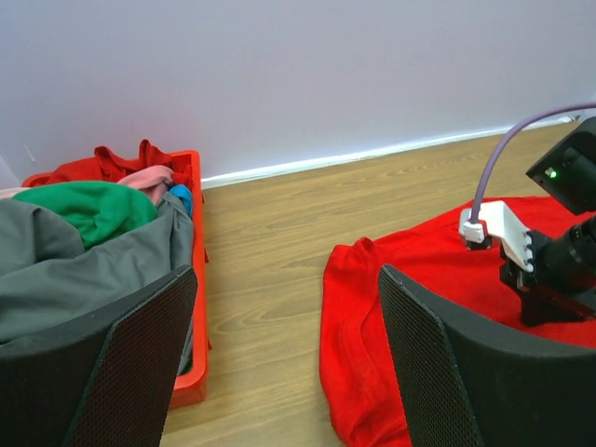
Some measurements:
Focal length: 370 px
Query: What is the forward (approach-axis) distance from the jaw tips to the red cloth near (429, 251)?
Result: Still 0.239 metres.
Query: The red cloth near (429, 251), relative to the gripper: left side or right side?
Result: Right!
